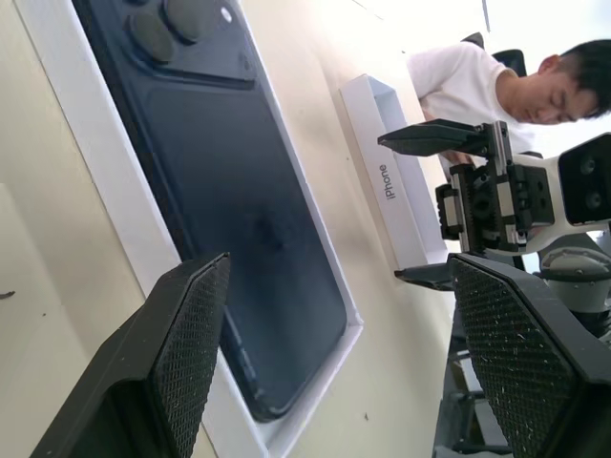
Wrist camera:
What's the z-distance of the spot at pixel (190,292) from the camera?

74 mm.

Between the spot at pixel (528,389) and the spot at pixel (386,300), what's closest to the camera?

The spot at pixel (528,389).

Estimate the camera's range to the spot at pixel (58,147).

118 mm.

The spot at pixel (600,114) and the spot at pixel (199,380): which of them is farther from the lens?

The spot at pixel (600,114).

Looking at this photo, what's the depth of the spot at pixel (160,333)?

63 mm.

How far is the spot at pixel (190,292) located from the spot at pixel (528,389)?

65 mm.

